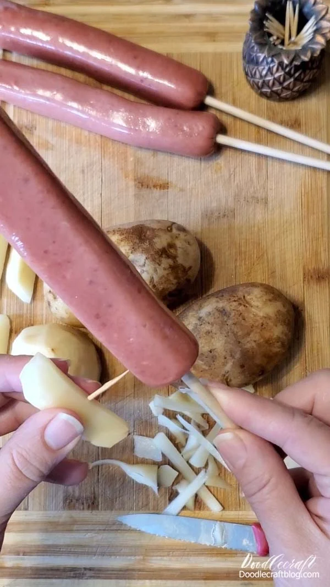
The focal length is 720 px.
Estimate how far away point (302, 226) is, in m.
0.499
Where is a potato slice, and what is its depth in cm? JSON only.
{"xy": [70, 399], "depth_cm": 36.5}
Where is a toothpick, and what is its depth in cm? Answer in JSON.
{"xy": [106, 386], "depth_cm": 36.3}
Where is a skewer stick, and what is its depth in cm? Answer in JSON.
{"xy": [208, 400], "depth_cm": 36.2}
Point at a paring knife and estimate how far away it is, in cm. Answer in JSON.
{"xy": [201, 531], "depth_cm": 46.5}
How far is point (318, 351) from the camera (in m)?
0.490
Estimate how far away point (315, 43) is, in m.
0.451
